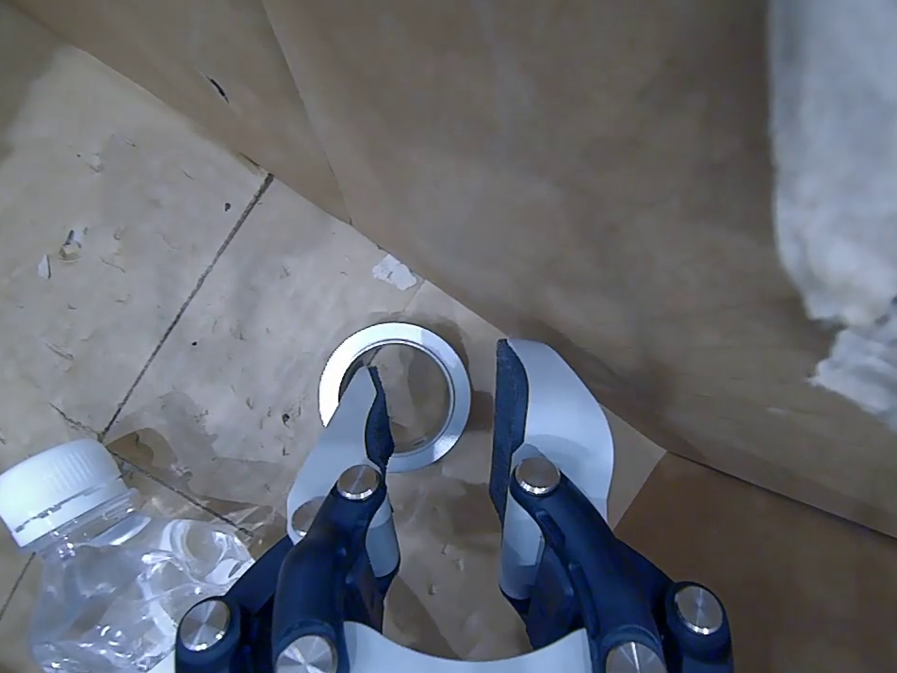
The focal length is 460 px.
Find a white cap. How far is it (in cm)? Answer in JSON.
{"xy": [65, 481], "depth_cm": 12.3}
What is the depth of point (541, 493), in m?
0.077
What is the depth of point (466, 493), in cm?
17.1
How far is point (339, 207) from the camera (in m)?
0.144
